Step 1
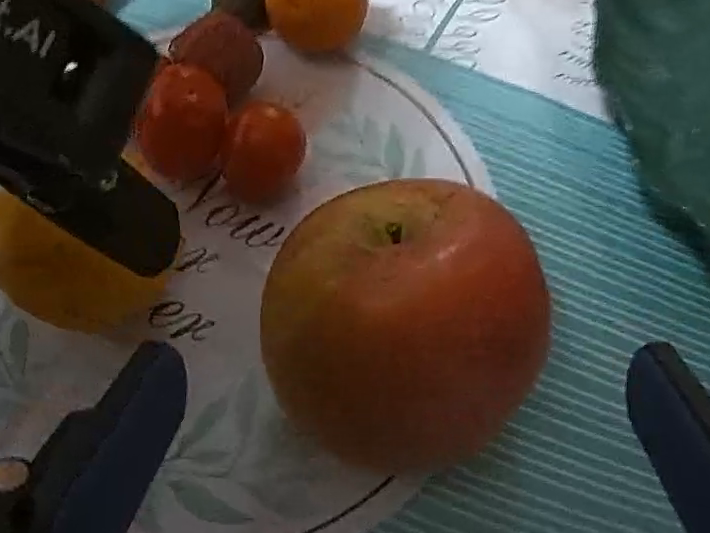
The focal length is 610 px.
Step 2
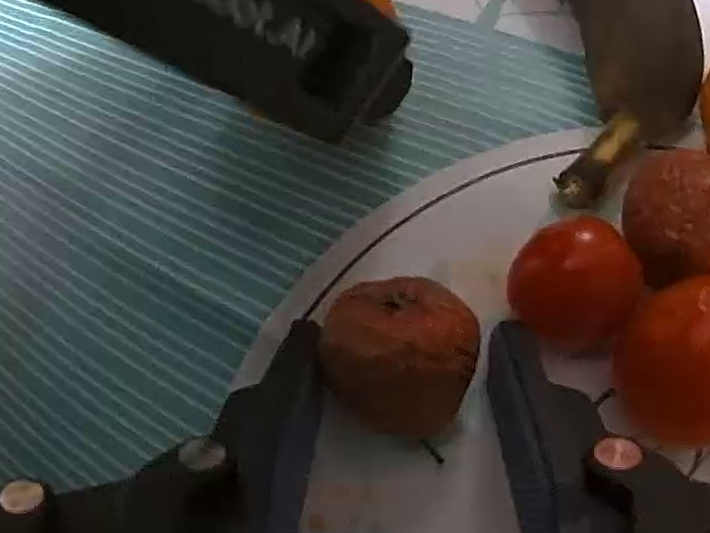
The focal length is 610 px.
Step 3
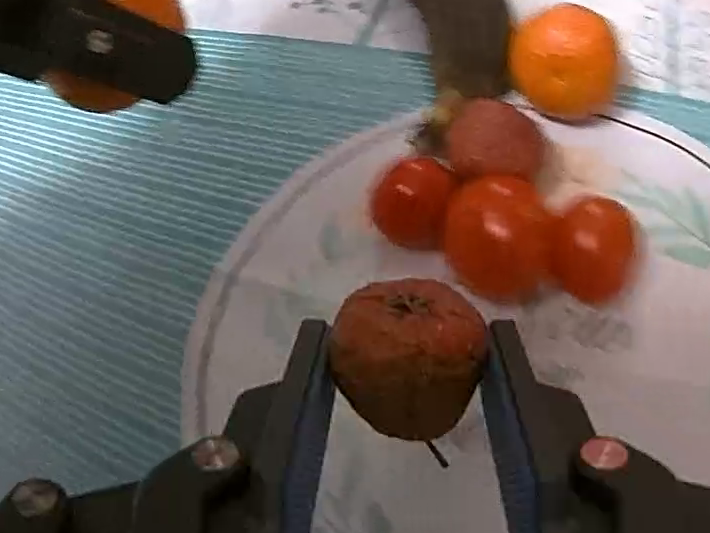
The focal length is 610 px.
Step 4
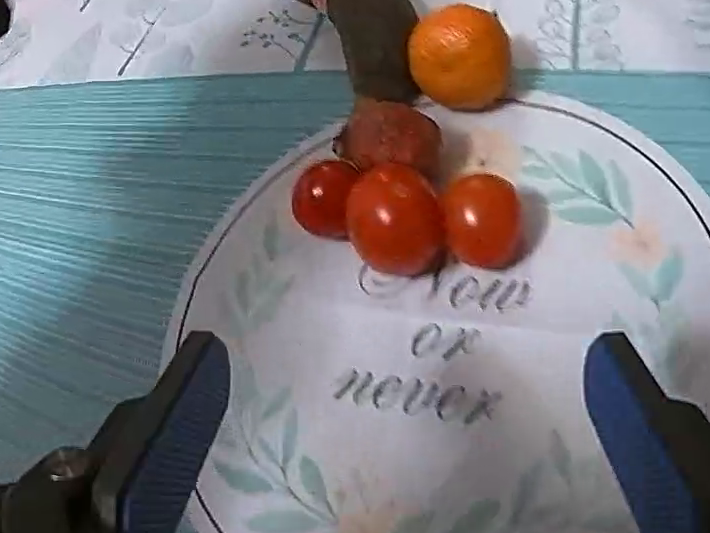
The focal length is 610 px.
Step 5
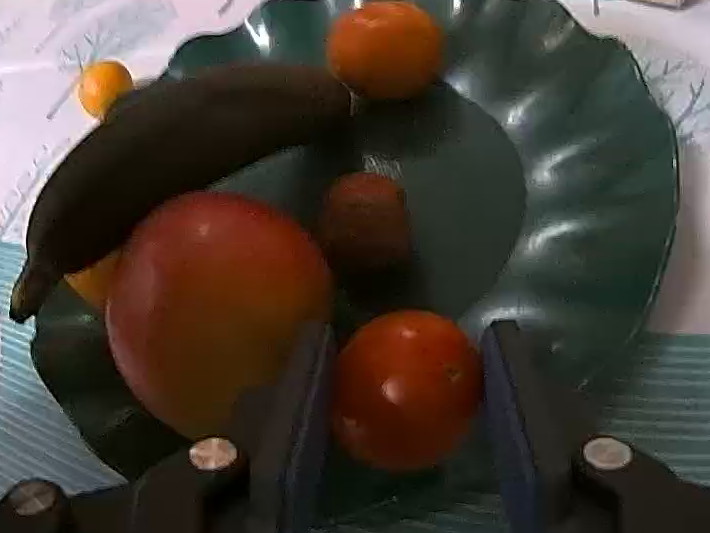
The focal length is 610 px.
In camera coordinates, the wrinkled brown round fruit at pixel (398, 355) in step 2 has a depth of 10cm.
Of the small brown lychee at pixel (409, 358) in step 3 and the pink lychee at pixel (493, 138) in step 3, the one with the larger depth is the pink lychee.
